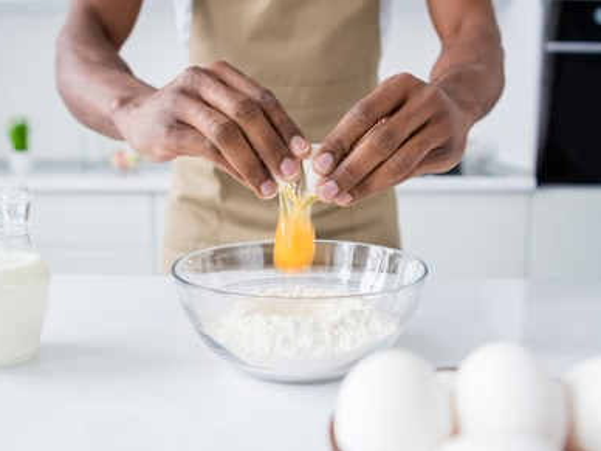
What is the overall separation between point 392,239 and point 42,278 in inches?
28.9

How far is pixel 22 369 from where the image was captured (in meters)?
0.60

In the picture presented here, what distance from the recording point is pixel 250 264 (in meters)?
0.75

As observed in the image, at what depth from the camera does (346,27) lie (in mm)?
1192

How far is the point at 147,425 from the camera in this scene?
49cm

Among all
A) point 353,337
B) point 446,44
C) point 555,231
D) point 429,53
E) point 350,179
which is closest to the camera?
point 353,337

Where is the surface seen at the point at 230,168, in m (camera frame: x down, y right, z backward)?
(-0.06, -0.07, -0.70)

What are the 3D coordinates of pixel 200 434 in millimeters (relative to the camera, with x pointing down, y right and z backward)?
(149, -71, -481)

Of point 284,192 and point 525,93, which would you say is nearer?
point 284,192

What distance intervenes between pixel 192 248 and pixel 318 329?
67 cm

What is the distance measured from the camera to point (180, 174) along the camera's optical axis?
1227 millimetres

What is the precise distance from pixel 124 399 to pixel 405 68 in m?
2.06

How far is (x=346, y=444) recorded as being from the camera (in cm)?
31

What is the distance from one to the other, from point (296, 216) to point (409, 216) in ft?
4.35

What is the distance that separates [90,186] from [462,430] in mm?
1854

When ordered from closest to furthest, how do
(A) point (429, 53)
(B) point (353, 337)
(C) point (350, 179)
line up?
(B) point (353, 337) → (C) point (350, 179) → (A) point (429, 53)

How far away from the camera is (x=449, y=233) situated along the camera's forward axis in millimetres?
2005

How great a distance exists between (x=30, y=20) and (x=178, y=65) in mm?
567

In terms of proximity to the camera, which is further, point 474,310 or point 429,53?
point 429,53

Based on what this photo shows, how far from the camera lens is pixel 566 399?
324mm

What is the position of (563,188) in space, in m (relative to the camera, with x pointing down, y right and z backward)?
(-0.11, 0.77, -2.00)

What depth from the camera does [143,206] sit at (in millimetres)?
2030
